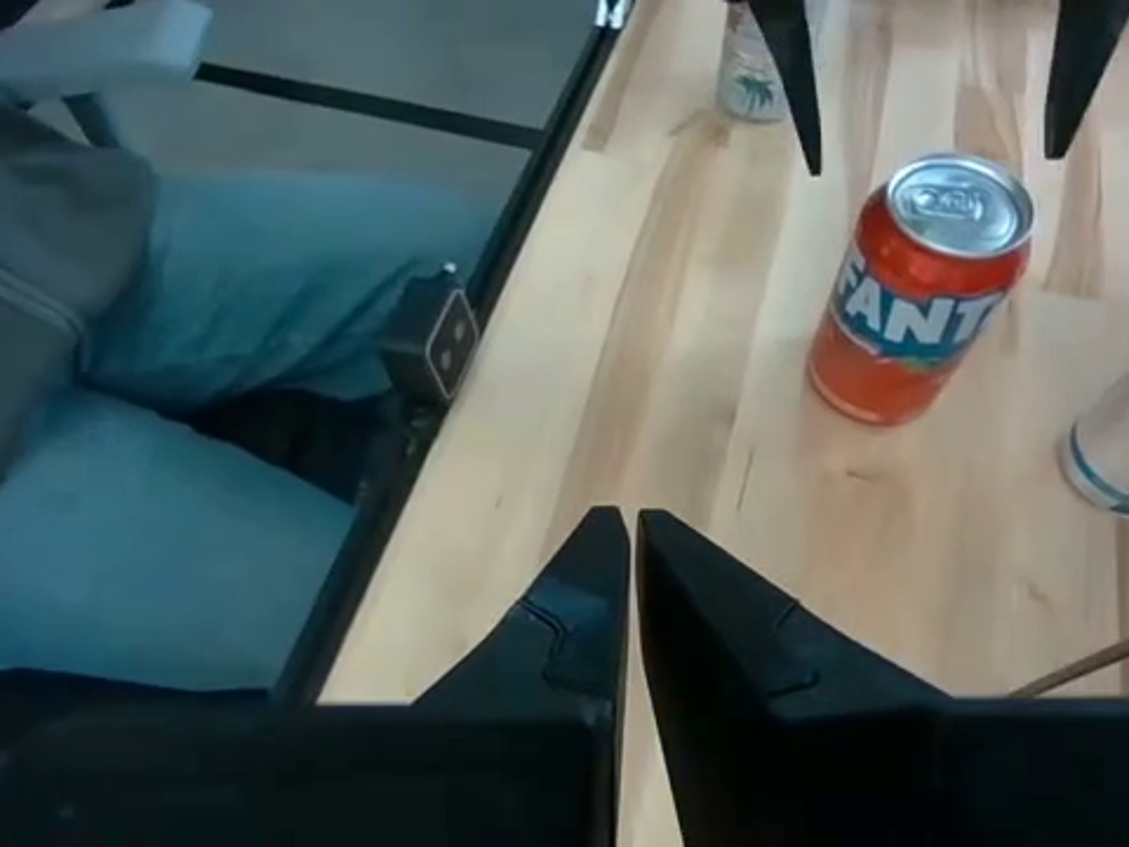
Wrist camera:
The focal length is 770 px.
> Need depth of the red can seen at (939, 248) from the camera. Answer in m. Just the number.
0.278
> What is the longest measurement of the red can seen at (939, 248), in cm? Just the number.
12.2
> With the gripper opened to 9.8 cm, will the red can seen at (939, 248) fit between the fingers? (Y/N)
Y
